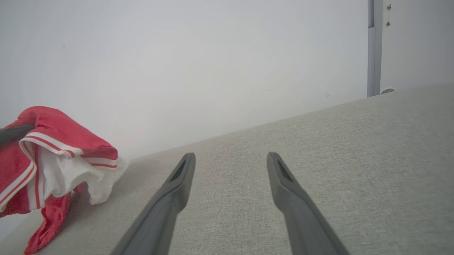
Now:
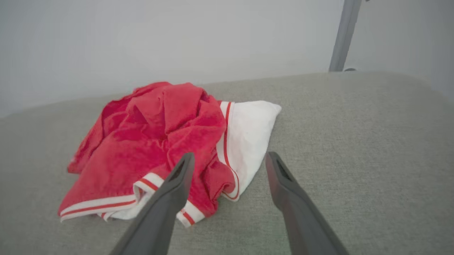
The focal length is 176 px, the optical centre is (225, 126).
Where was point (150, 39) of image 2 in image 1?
[189, 98]
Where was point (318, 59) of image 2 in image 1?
[353, 87]
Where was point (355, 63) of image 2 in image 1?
[391, 85]
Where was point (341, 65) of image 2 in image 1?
[377, 91]
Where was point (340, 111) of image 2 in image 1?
[413, 131]
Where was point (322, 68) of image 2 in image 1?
[360, 95]
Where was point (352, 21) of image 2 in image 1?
[378, 46]
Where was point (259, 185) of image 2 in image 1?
[358, 231]
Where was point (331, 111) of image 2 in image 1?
[403, 132]
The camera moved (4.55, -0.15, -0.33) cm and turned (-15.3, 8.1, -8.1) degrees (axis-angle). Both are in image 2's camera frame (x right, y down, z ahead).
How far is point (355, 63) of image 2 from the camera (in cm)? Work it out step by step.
Same point in image 1: (391, 85)
Lens distortion: too large to triangulate
Depth ≈ 52.3 cm
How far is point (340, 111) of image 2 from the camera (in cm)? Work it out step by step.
Same point in image 1: (413, 131)
Lens distortion: too large to triangulate
Depth ≈ 24.5 cm
